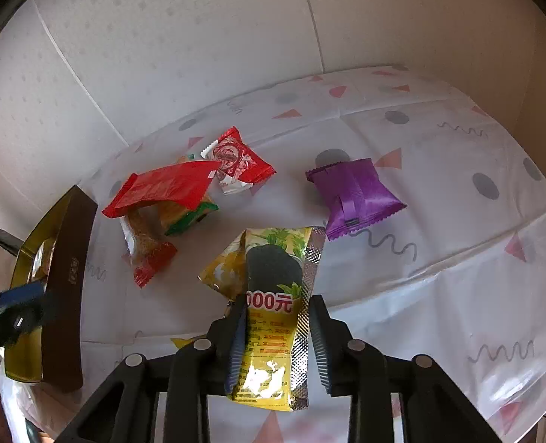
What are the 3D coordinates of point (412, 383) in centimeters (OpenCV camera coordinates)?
(4.6, 5.2, 5.1)

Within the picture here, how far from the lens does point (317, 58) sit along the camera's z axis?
1.018 feet

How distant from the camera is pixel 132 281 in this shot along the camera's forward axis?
0.591 feet

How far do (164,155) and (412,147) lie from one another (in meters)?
0.297

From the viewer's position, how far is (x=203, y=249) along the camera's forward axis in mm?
178

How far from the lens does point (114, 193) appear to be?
10.82 inches

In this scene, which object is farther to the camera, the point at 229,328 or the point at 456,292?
the point at 456,292

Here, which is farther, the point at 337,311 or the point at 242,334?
the point at 337,311

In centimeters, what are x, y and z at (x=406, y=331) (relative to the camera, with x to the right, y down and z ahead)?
(8.0, 6.4, 10.8)

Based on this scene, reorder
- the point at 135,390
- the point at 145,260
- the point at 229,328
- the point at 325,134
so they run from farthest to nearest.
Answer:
the point at 325,134 > the point at 145,260 > the point at 229,328 > the point at 135,390

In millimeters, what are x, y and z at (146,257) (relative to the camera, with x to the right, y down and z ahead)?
(-102, 27, 165)

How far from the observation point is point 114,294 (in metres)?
0.177

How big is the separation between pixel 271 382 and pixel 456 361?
0.371 ft

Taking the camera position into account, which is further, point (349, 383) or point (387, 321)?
point (387, 321)

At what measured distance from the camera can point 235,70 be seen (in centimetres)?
31.0

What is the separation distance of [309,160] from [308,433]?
8.23 inches

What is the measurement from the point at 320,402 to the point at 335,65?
1.458 ft

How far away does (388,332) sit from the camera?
0.112 m

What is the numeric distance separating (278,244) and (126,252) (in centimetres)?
17.7

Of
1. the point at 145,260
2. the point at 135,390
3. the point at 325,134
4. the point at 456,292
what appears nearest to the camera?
the point at 135,390

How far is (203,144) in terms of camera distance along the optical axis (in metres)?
0.265

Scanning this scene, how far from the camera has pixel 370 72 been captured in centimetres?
28.8

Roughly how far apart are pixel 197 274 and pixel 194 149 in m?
0.168
